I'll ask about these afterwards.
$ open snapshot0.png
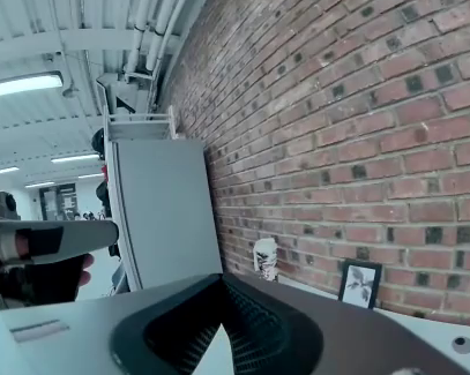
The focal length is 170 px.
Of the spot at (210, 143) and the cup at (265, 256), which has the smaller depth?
the cup at (265, 256)

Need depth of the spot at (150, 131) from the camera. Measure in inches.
~60.0 inches

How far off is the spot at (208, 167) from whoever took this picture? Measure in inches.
~45.6 inches

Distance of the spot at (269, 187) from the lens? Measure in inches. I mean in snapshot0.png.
~28.1 inches

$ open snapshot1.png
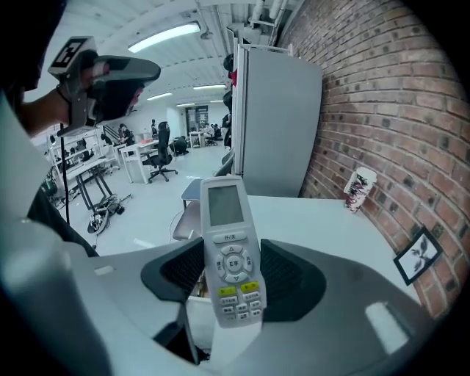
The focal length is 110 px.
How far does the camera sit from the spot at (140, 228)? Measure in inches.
~40.6 inches

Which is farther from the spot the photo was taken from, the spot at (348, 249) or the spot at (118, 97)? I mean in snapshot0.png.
the spot at (118, 97)

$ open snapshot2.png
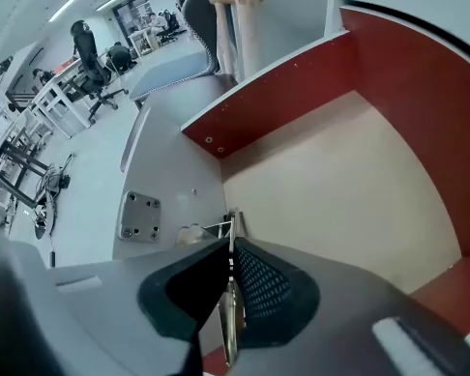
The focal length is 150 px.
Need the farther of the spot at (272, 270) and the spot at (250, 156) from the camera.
the spot at (250, 156)

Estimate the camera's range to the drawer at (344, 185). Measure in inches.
~6.1 inches

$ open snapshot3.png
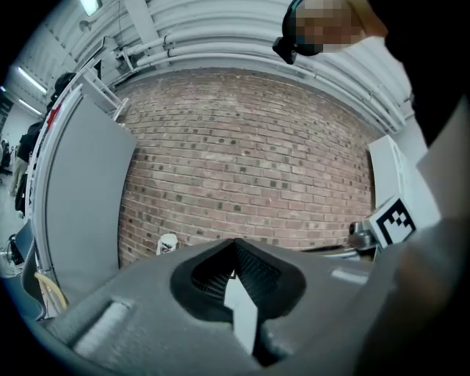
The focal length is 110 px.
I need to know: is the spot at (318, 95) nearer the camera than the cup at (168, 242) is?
nope

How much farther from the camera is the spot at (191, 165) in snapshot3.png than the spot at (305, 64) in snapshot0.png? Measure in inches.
7.3 inches

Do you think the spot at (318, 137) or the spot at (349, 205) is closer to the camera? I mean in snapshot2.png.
the spot at (349, 205)

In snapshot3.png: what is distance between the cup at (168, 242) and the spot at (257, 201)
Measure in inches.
~21.5 inches

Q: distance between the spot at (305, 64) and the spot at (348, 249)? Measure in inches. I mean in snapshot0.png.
~23.8 inches

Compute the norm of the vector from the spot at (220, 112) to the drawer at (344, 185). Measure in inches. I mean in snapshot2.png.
~7.4 inches

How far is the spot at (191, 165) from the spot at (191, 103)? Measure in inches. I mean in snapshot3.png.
~21.6 inches

